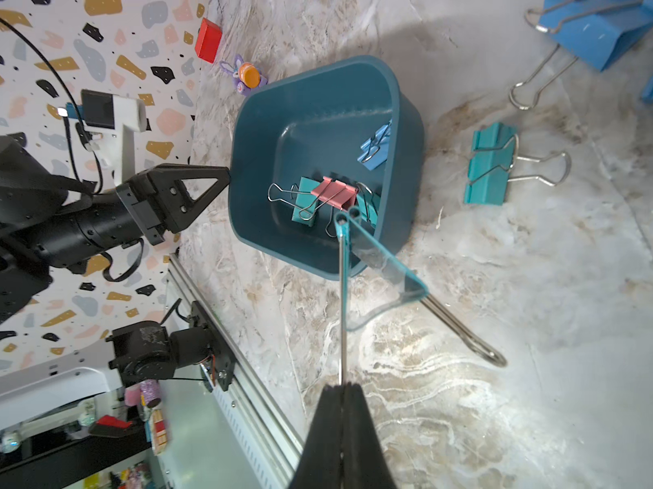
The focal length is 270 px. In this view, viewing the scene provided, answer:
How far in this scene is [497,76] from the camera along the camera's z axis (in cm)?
19.3

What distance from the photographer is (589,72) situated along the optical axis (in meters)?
0.16

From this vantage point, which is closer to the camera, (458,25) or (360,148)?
(458,25)

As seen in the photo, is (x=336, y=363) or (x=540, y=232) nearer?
(x=540, y=232)

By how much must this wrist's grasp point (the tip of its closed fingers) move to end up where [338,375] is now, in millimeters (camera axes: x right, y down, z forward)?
(8, 88, 217)

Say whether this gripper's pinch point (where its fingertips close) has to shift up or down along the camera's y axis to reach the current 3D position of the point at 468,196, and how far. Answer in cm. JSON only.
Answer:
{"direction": "up", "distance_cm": 8.4}

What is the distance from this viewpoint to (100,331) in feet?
2.42

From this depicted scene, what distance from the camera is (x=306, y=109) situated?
0.32m

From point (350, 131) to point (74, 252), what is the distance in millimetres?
321

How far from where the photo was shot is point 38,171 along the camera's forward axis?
0.884 ft

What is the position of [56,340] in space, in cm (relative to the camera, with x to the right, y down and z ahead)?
(-62.9, 21.1, 68.6)

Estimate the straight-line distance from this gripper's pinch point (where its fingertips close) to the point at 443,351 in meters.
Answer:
0.16

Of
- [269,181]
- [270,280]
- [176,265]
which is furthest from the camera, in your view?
[176,265]

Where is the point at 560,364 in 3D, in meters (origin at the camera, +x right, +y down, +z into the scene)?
(0.151, 0.072, 0.167)

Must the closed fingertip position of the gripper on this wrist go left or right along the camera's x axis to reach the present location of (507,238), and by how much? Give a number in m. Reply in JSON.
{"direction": "right", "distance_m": 0.123}

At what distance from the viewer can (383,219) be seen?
0.19 meters

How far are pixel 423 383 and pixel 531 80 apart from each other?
0.762 feet

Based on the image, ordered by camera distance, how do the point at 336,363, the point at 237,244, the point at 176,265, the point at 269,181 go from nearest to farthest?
the point at 336,363
the point at 269,181
the point at 237,244
the point at 176,265

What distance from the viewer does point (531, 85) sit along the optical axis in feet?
0.58

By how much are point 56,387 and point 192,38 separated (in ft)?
2.19

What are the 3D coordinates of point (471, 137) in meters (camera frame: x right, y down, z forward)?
(0.113, -0.078, 0.206)

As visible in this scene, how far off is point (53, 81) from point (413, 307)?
0.74m

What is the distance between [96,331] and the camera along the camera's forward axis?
73.0 cm

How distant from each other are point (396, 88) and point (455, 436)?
0.25m

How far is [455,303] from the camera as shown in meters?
0.22

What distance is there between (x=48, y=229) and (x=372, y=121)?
34.3 centimetres

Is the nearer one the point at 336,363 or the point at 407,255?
the point at 407,255
